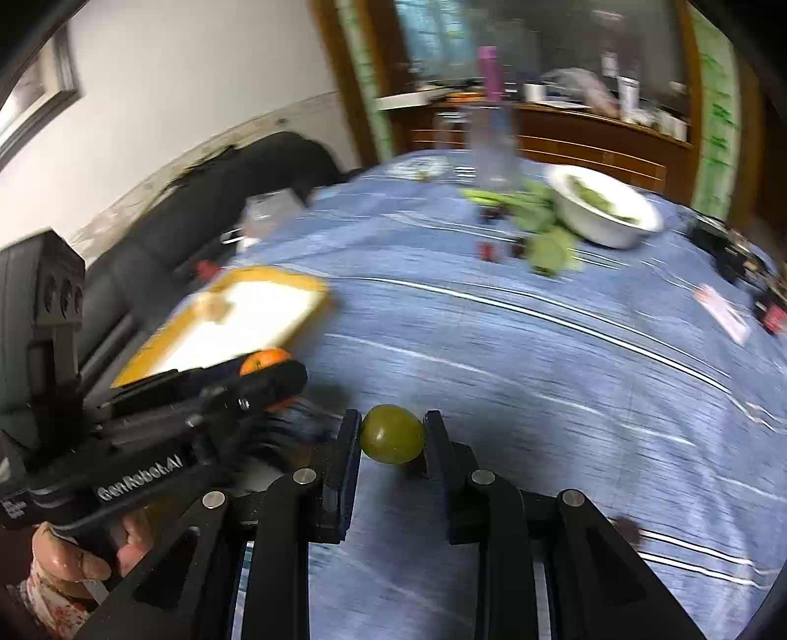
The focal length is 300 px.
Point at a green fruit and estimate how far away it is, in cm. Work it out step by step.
Position in the image: (392, 434)
Opposite edges: (389, 464), (397, 405)
Size in the image = sqrt((397 - 389)^2 + (464 - 405)^2) = 60 px
True size ≈ 2.3 cm
Distance from the camera = focal length * true size / size in the image = 300 * 2.3 / 60 = 11.5 cm
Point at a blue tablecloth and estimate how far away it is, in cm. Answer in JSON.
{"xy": [541, 345], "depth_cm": 21.8}
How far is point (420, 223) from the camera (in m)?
0.38
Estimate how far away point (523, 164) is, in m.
0.46
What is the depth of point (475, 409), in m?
0.20
